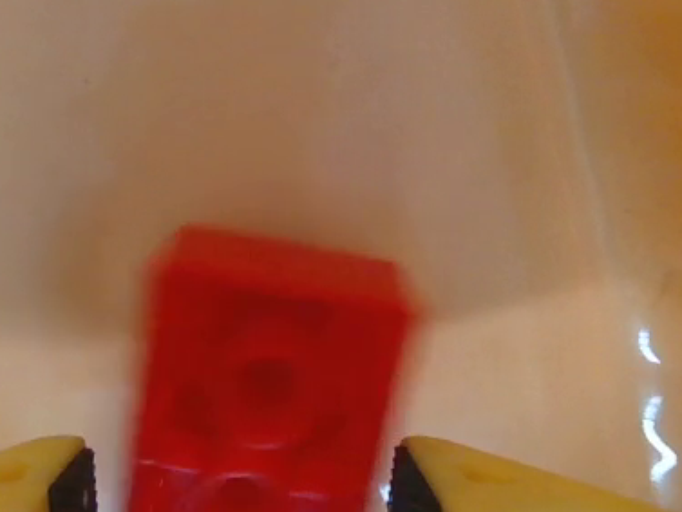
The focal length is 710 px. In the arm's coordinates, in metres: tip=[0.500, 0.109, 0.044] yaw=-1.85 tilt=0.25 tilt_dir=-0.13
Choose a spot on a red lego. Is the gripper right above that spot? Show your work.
Red lego: at (261, 442)
Spot straight below the gripper: (243, 468)
Error right in the image: about 0.002 m
Error up in the image: about 0.007 m
Image right, in the arm's axes = (cos(yaw), sin(yaw)) = (cos(-1.85), sin(-1.85)) = (-0.276, -0.961)
Image up, in the arm's axes = (-sin(yaw), cos(yaw)) = (0.961, -0.276)
Move = error right * image right + error up * image up = 0.002 * (-0.276, -0.961) + 0.007 * (0.961, -0.276) = (0.006, -0.004) m
Target = tip + move = (0.500, 0.109) + (0.006, -0.004) = (0.506, 0.105) m
Distance to move = sqrt(0.006^2 + (-0.004)^2) = 0.007 m
Lined up (within 0.02 m)? 0.007 < 0.02, so yes
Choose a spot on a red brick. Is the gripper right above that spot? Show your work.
Red brick: at (272, 380)
Spot straight below the gripper: (243, 468)
Error right in the image: about 0.004 m
Error up in the image: about 0.015 m
Image right, in the arm's axes = (cos(yaw), sin(yaw)) = (cos(-1.85), sin(-1.85)) = (-0.276, -0.961)
Image up, in the arm's axes = (-sin(yaw), cos(yaw)) = (0.961, -0.276)
Move = error right * image right + error up * image up = 0.004 * (-0.276, -0.961) + 0.015 * (0.961, -0.276) = (0.013, -0.008) m
Target = tip + move = (0.500, 0.109) + (0.013, -0.008) = (0.513, 0.101) m
Distance to move = sqrt(0.013^2 + (-0.008)^2) = 0.015 m
Lined up (within 0.02 m)? 0.015 < 0.02, so yes
